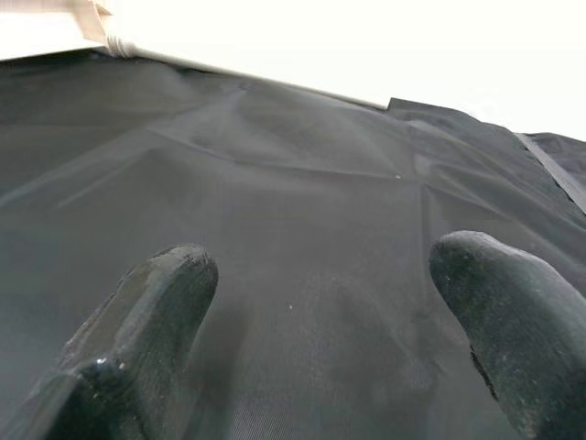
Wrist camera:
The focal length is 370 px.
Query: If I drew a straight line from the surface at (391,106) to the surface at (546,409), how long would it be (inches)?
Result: about 18.8 inches
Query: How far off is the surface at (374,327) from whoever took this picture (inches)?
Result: about 5.7 inches
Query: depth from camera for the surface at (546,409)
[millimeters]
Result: about 63 millimeters
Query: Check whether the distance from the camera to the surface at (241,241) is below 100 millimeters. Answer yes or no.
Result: no
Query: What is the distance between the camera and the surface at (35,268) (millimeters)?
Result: about 144 millimeters
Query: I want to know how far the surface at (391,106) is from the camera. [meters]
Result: about 0.497 meters
